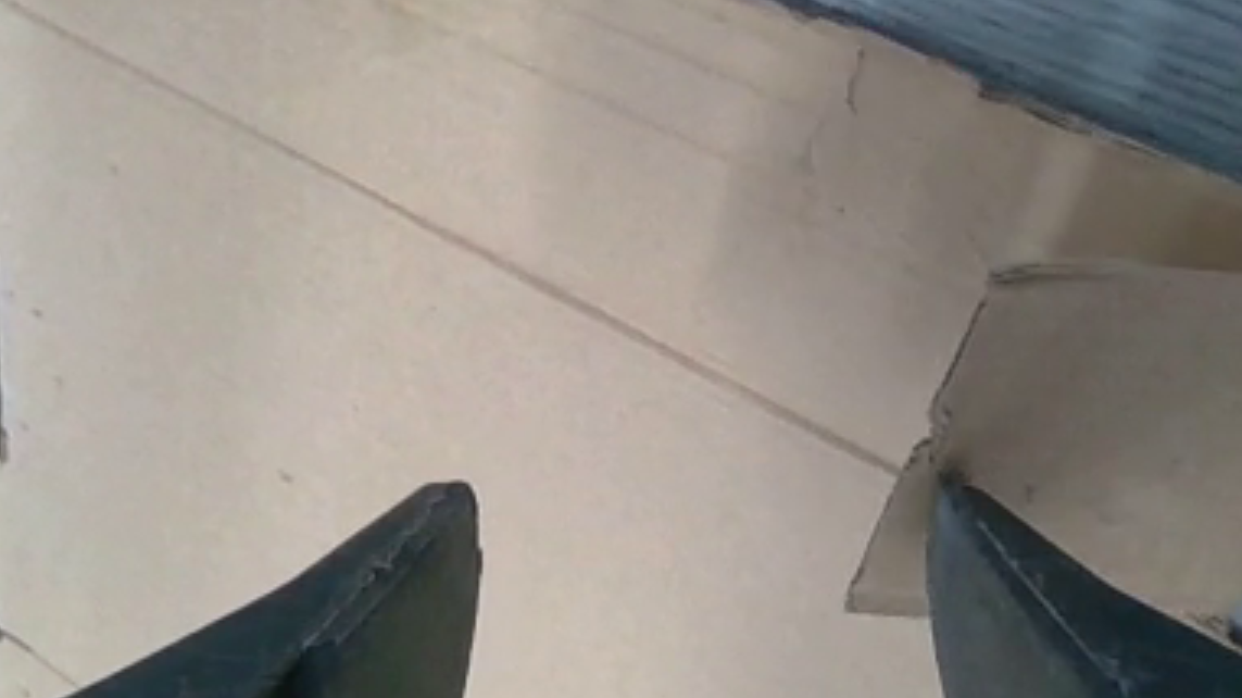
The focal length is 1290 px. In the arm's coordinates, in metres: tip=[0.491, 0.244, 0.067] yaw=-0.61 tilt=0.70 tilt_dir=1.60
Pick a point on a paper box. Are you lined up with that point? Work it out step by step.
Paper box: at (193, 171)
Going straight down, the gripper lands at: (846, 371)
Gap right in the picture: about -0.132 m
Gap up in the picture: about 0.018 m
Picture right, in the arm's axes = (cos(yaw), sin(yaw)) = (cos(-0.61), sin(-0.61)) = (0.820, -0.573)
Picture up, in the arm's axes = (-sin(yaw), cos(yaw)) = (0.573, 0.820)
Move = gap right * picture right + gap up * picture up = -0.132 * (0.820, -0.573) + 0.018 * (0.573, 0.820) = (-0.098, 0.090) m
Goal = tip + move = (0.491, 0.244) + (-0.098, 0.090) = (0.393, 0.334) m
Length of the move = sqrt((-0.098)^2 + 0.090^2) = 0.133 m
Lined up (within 0.02 m)? 0.133 >= 0.02, so no
